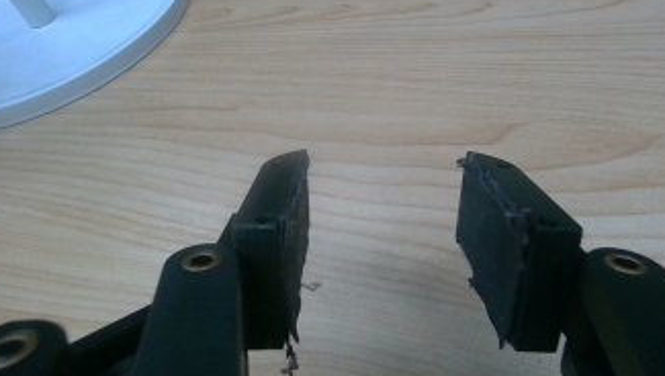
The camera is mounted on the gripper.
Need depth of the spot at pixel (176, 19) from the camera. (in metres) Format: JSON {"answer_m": 0.299}
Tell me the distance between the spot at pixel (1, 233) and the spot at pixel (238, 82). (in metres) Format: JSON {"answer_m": 0.132}
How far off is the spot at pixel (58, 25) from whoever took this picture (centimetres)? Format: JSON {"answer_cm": 31.2}
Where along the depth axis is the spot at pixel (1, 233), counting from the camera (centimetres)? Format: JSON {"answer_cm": 20.4}
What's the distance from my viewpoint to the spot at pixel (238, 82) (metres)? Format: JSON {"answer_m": 0.243}
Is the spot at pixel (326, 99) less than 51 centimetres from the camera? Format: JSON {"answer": true}
